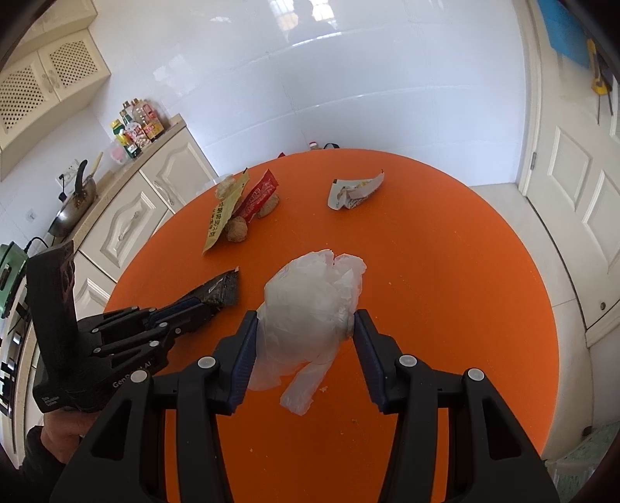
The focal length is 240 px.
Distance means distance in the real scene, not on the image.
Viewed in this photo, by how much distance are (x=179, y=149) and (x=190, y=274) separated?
3.332 ft

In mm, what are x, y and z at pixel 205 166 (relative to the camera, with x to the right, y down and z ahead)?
(-536, -489, 1168)

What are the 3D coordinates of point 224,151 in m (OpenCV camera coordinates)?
(-0.420, -0.556, 1.140)

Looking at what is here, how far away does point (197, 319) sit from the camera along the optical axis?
0.193 metres

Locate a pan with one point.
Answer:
[74, 204]

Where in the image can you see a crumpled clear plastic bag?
(310, 305)

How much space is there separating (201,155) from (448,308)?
4.365 ft

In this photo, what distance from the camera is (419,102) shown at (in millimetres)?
816

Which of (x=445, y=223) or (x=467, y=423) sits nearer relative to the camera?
(x=467, y=423)

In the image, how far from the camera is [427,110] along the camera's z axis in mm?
837

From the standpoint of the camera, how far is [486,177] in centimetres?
102.4

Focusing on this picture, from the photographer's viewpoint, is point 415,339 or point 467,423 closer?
point 467,423

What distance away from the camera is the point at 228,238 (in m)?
0.267

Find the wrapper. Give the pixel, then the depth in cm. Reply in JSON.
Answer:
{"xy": [223, 289], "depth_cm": 21.0}

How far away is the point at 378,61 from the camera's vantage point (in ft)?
2.320

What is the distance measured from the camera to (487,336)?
0.117 meters

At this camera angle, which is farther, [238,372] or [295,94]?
[295,94]

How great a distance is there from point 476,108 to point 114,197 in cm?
159.2

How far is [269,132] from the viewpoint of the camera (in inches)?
41.06

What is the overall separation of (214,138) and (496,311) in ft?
4.264
